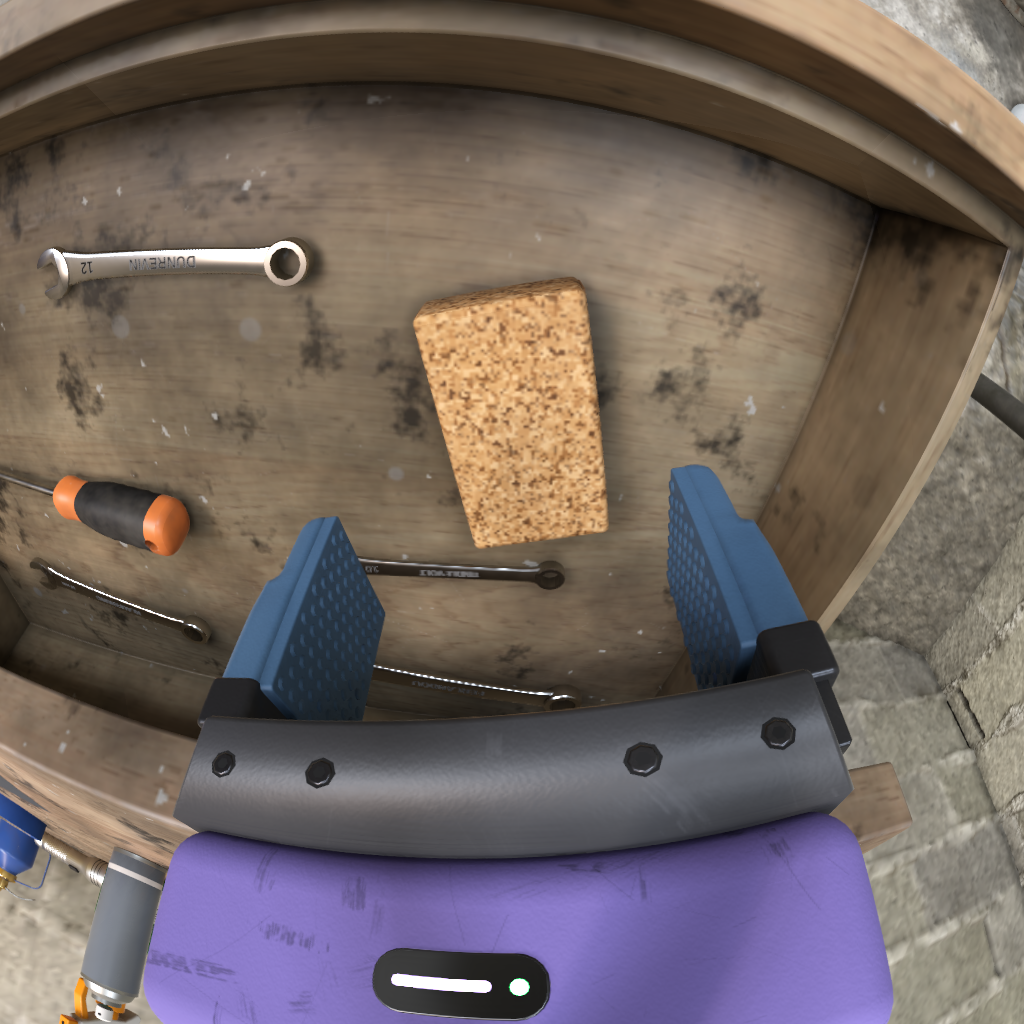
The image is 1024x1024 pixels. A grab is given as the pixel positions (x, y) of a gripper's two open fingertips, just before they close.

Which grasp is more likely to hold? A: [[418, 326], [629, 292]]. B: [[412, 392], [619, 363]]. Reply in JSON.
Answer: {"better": "B", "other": "off_balance"}

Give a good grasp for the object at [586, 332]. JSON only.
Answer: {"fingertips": [[426, 426], [618, 397]]}

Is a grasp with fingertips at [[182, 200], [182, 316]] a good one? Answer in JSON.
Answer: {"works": true}

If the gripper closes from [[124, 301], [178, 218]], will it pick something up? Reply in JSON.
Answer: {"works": false, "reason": "slips"}

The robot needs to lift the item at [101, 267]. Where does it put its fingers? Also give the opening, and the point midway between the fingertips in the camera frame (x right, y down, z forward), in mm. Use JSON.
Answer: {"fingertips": [[152, 223], [158, 297]], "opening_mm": 35, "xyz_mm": [-158, -112, 170]}

